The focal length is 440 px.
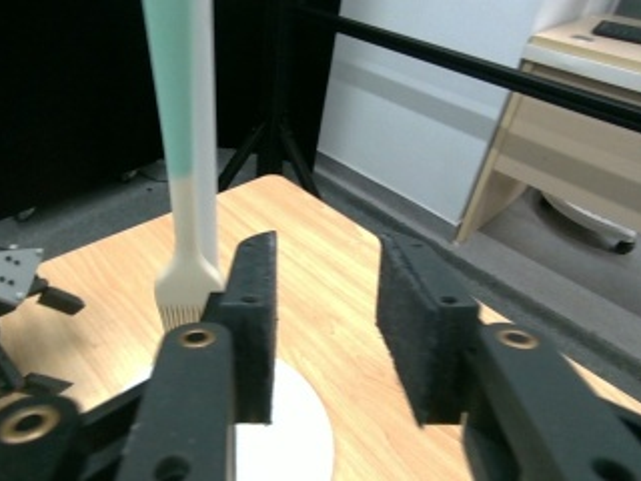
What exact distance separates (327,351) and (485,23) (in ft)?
4.034

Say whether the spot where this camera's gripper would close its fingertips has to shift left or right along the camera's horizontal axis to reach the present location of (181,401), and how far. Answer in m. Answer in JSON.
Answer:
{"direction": "left", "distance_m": 0.019}

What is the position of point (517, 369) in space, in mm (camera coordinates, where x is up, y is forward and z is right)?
(-18, 63, 27)

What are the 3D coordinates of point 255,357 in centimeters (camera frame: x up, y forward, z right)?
(-2.1, 7.6, -1.2)

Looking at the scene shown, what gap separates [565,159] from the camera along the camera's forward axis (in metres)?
1.367

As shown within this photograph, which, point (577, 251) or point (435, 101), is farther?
point (577, 251)

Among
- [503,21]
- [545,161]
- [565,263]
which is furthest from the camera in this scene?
[565,263]

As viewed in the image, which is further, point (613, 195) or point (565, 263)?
point (565, 263)

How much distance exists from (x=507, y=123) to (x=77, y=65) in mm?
1405

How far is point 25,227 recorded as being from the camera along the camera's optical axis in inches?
58.23

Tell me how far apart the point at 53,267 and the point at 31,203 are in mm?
1193

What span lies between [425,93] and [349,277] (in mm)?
1190

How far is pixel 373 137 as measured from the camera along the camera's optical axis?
5.924 ft

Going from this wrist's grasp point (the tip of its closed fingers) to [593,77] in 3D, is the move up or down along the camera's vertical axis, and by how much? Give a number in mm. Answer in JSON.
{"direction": "up", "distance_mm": 440}

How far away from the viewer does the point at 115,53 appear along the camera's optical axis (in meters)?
1.435

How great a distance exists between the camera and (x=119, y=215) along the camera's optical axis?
1.604 m

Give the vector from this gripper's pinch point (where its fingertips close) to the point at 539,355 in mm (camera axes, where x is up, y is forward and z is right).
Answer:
(-8, -47, 31)

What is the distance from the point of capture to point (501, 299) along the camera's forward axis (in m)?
1.503

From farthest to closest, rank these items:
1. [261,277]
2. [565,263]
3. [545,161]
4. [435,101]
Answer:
[565,263]
[435,101]
[545,161]
[261,277]

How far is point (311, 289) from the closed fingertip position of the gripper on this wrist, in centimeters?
44.1

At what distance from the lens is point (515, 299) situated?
4.960 ft

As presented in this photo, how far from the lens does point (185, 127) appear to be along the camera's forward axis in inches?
5.47

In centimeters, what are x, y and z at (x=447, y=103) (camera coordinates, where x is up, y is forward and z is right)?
(47.1, 152.3, 43.4)

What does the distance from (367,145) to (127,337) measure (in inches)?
60.21

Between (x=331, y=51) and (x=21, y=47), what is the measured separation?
1012 mm

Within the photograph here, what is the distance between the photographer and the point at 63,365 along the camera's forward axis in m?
0.420

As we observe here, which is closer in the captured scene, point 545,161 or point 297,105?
point 545,161
